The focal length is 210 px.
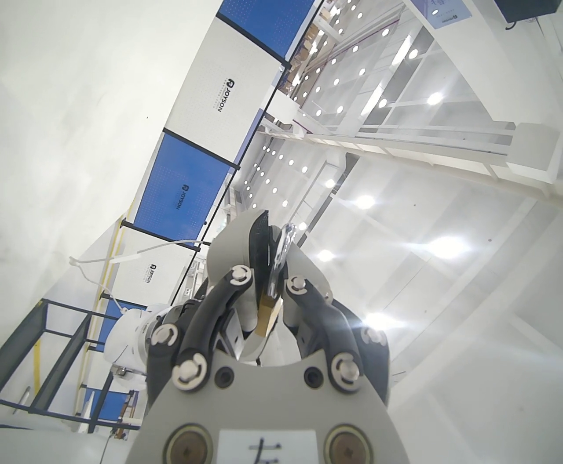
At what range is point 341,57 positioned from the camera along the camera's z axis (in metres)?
6.579

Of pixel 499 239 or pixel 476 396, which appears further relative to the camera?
pixel 499 239

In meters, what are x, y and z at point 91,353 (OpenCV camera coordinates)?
(-3.710, 2.476, 3.994)

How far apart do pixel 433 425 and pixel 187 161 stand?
5.759 m

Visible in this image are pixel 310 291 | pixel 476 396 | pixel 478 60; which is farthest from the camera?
pixel 476 396

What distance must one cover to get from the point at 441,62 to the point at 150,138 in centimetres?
620.7

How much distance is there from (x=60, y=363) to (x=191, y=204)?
223.5cm

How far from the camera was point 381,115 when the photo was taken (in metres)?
5.021

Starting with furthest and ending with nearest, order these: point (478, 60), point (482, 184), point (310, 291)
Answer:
point (482, 184)
point (478, 60)
point (310, 291)

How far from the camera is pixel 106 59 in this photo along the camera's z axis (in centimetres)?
18.8

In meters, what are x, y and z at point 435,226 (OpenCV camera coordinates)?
(3.241, -0.105, 4.099)

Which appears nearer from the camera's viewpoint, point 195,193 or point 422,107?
point 195,193

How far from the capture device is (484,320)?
3.044m

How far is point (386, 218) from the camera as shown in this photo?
476.1 centimetres

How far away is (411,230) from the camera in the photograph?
4318 millimetres

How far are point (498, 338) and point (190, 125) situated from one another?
5315 millimetres

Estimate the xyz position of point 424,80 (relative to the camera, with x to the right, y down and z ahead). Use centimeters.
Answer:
(327.6, -330.2, 429.0)

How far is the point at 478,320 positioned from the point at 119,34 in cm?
477.3

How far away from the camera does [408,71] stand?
15.146 feet

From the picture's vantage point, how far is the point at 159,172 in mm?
2845

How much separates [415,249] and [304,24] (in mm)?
4226

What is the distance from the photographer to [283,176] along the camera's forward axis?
766.9cm

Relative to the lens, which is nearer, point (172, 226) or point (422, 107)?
point (172, 226)
